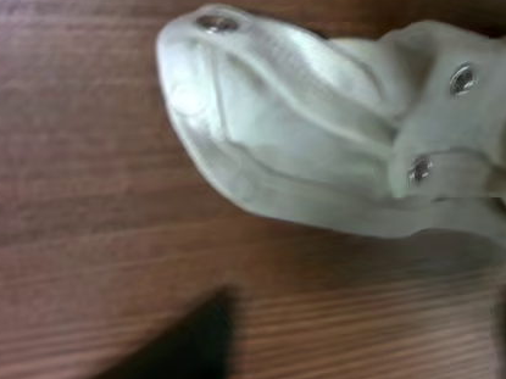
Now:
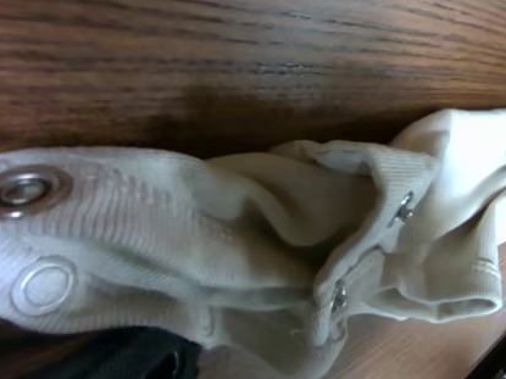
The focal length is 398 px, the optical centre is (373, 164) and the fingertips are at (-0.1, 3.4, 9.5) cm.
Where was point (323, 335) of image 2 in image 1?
[399, 187]
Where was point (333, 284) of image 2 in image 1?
[412, 152]
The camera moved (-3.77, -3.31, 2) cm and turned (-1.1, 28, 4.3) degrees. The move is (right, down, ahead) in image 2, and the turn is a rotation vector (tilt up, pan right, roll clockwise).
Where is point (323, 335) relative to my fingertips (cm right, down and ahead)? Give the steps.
Same point in image 1: (399, 187)
Lens distortion: small
With the camera's turn undone = (399, 187) rotated by (1.1, -28, -4.3) degrees = (196, 187)
Shift in y = 187 - 335 = -148 px
Pixels from centre = 187 - 164 = 23 px
Depth = (focal length * move down - pixels from centre * move ahead) / shift = (398 * (-3.31) - 23 * 2) / (-148) = (-1317.38 - 46) / (-148) = -1363.38 / (-148) = 9.2 cm
Right of the camera = (x - centre x) * depth / focal length = (323 - 373) * 9.2 / 398 = -1.2 cm
Down from the camera = (y - centre y) * depth / focal length = (335 - 164) * 9.2 / 398 = 4.0 cm
From the fingertips = (right, down, depth) - fingertips = (-1.2, 4.0, 9.2) - (-0.1, 3.4, 9.5) = (-1.1, 0.6, -0.3) cm
Is that point where the fingertips would close? yes
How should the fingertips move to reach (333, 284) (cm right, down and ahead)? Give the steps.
Same point in image 1: (412, 152)
Lens distortion: small
With the camera's turn undone = (412, 152) rotated by (1.1, -28, -4.3) degrees = (208, 148)
Shift in y = 148 - 284 = -136 px
Pixels from centre = 148 - 164 = -16 px
Depth = (focal length * move down - pixels from centre * move ahead) / shift = (398 * (-3.31) - (-16) * 2) / (-136) = (-1317.38 - (-32)) / (-136) = -1285.38 / (-136) = 9.5 cm
Right of the camera = (x - centre x) * depth / focal length = (333 - 373) * 9.5 / 398 = -1.0 cm
Down from the camera = (y - centre y) * depth / focal length = (284 - 164) * 9.5 / 398 = 2.9 cm
From the fingertips = (right, down, depth) - fingertips = (-1.0, 2.9, 9.5) - (-0.1, 3.4, 9.5) = (-0.9, -0.5, 0.0) cm
Is that point where the fingertips would close? yes
